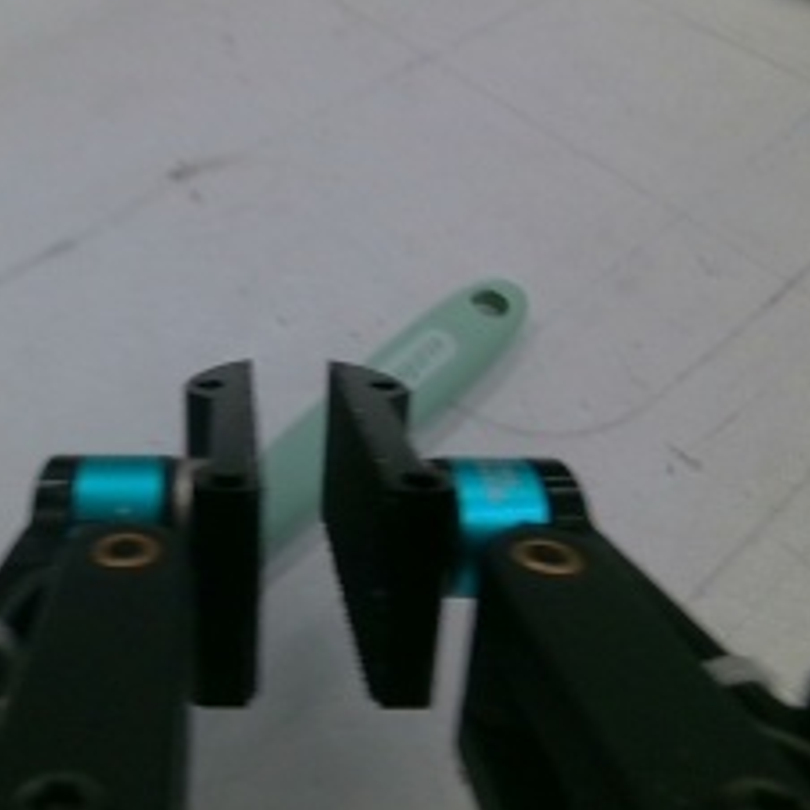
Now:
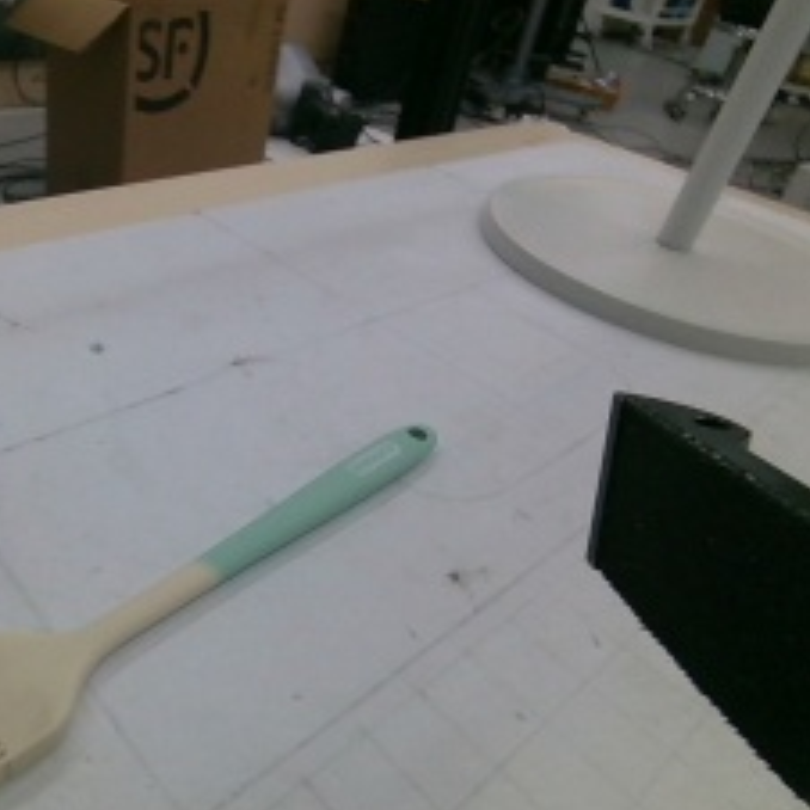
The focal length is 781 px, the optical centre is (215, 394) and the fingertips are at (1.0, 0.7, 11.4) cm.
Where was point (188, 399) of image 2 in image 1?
[87, 261]
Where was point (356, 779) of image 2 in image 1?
out of view
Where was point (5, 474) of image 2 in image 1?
out of view
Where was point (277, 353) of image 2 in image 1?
[252, 145]
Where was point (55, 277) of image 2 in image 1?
out of view
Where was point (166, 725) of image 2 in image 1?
out of view
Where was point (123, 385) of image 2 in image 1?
out of view
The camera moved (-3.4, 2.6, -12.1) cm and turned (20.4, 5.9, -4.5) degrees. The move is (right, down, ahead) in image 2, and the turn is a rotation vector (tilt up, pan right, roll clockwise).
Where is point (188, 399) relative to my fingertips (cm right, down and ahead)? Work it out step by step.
In image 1: (87, 261)
Lens distortion: small
Corrected for the turn = (87, 261) rotated by (-20.4, -5.9, 4.5) degrees = (2, 529)
Shift in x = 2 - 188 = -186 px
Pixels from centre = 2 - 215 = -213 px
Depth = (focal length * move right - pixels from centre * move ahead) / shift = (781 * (-3.4) - (-213) * (-12.1)) / (-186) = (-2655.4 - 2577.3) / (-186) = -5232.7 / (-186) = 28.1 cm
Right of the camera = (x - centre x) * depth / focal length = (188 - 215) * 28.1 / 781 = -1.0 cm
Down from the camera = (y - centre y) * depth / focal length = (399 - 394) * 28.1 / 781 = 0.2 cm
Offset = (right, down, depth) - fingertips = (-1.0, 0.2, 28.1) - (1.0, 0.7, 11.4) = (-2.0, -0.5, 16.7) cm
Would closing now pinch that exact spot? no
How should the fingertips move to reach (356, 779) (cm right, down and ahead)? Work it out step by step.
In image 1: out of view, so can't triangulate
Depth by eye: about 17.1 cm
Right of the camera = (x - centre x) * depth / focal length = (356 - 215) * 17.1 / 781 = 3.1 cm
Down from the camera = (y - centre y) * depth / focal length = (779 - 394) * 17.1 / 781 = 8.4 cm
Offset = (right, down, depth) - fingertips = (3.1, 8.4, 17.1) - (1.0, 0.7, 11.4) = (2.1, 7.7, 5.7) cm
Would closing now pinch that exact spot? no
